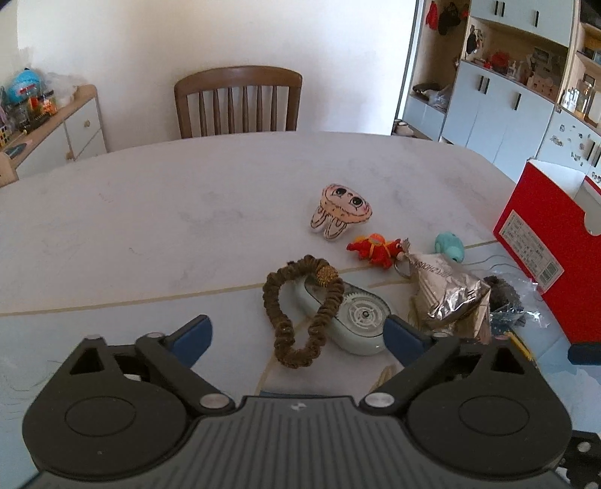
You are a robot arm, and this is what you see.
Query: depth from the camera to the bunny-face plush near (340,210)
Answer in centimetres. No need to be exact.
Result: 25 cm
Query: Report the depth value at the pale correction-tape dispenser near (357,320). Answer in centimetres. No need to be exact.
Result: 18 cm
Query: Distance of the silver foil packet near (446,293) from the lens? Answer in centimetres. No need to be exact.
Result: 16 cm
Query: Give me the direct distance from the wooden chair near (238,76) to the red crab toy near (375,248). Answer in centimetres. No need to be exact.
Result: 87 cm
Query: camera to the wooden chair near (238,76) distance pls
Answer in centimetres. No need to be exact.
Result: 81 cm
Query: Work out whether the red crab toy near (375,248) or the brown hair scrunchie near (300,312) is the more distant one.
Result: the red crab toy
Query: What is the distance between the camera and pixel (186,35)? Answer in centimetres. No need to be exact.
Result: 70 cm
